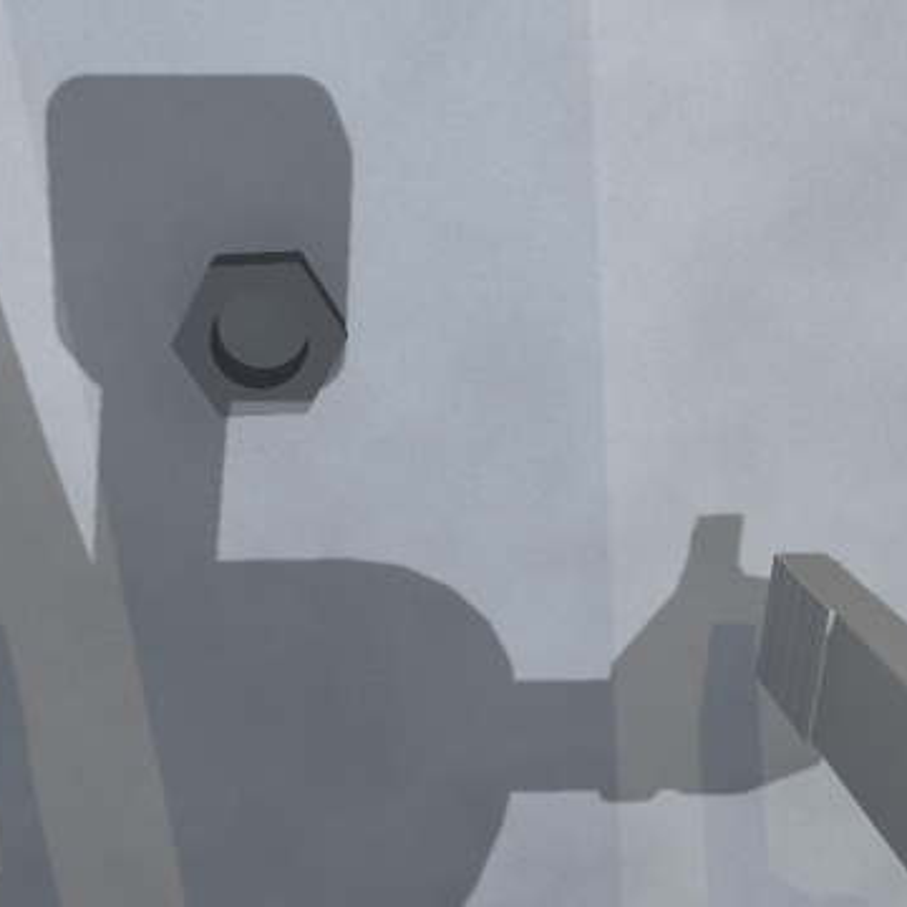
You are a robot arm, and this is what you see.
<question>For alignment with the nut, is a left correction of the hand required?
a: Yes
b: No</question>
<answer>a</answer>
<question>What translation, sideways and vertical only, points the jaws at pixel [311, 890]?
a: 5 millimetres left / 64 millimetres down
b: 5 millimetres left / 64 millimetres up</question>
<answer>a</answer>
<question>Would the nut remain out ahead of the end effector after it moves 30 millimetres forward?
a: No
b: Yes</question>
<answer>a</answer>
